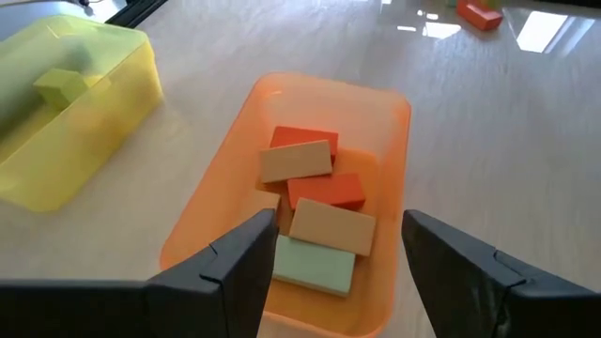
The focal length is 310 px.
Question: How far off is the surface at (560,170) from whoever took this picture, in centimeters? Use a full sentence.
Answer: The camera is separated from the surface at (560,170) by 28.3 cm.

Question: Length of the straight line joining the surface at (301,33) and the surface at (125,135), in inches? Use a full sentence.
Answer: The straight-line distance between the surface at (301,33) and the surface at (125,135) is 10.2 in.

